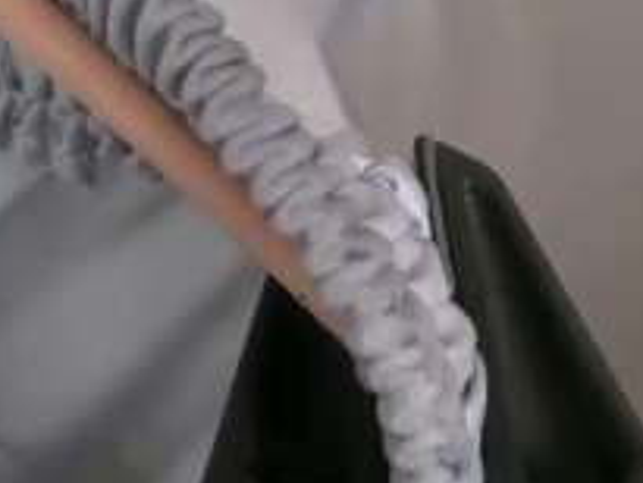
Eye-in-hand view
Along the camera's viewing axis, the point at column 556, row 180 is 137 centimetres out.
The segment joining the point at column 544, row 161 and the point at column 597, row 268 has a length of 17 centimetres.
Looking through the camera, the point at column 506, row 127 is about 144 centimetres away.
In camera coordinates, the point at column 597, row 268 has a depth of 132 centimetres.
Measured from the camera, the point at column 619, row 315 is 129 centimetres away.
The range from the camera to the point at column 581, row 4 is 133 centimetres.
